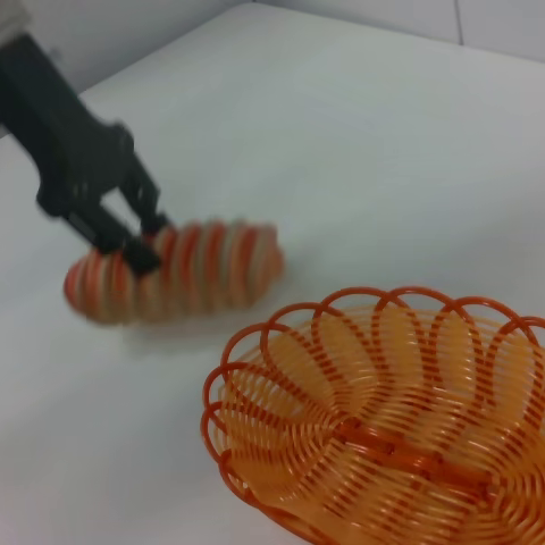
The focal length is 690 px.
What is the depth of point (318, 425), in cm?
44.2
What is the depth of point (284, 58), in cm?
88.8
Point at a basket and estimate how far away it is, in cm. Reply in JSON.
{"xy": [402, 421], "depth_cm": 42.5}
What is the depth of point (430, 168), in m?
0.612
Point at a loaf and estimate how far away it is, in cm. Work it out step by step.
Location: (174, 273)
Endpoints: (65, 294), (281, 253)
Span in pixels = sqrt((281 - 65)^2 + (294 - 253)^2) = 220 px
Actual span: about 17.4 cm
Depth = focal length * actual span / span in pixels = 690 * 17.4 / 220 = 54.6 cm
